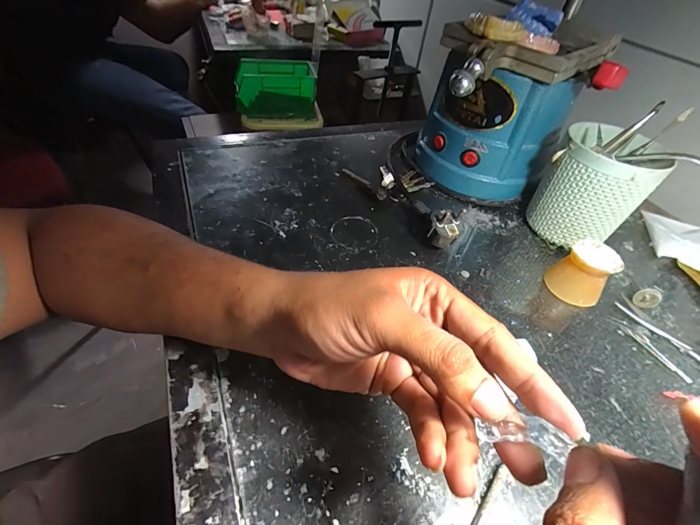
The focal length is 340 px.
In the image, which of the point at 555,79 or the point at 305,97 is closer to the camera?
the point at 555,79

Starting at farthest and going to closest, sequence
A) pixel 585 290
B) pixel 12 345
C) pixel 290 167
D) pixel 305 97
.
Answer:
pixel 12 345 → pixel 305 97 → pixel 290 167 → pixel 585 290

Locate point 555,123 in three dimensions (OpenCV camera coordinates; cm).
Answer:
(22.9, -15.5, 38.2)

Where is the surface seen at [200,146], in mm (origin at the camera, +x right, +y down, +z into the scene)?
(-203, -157, 466)

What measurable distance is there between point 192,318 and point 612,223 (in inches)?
16.17

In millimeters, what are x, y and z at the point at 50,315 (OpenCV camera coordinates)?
(-239, 43, 274)

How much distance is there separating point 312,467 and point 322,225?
0.764 feet

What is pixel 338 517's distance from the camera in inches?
7.76

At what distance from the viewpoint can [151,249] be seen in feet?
0.75

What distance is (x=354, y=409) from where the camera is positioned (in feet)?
0.79

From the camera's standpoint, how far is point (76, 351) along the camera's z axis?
102.8 centimetres

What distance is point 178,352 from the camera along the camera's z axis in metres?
0.26

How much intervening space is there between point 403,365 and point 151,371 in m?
1.06

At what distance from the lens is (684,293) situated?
0.36m

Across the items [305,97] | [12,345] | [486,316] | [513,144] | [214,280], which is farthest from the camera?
[12,345]

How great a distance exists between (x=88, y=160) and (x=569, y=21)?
157.2 cm

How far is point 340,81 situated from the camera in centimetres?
94.5

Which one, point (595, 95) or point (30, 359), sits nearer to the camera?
point (595, 95)

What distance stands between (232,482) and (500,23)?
44.2 cm

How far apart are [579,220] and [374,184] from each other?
0.750ft

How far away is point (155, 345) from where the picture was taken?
3.474ft

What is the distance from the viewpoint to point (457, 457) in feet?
0.46

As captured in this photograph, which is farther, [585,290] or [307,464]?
[585,290]
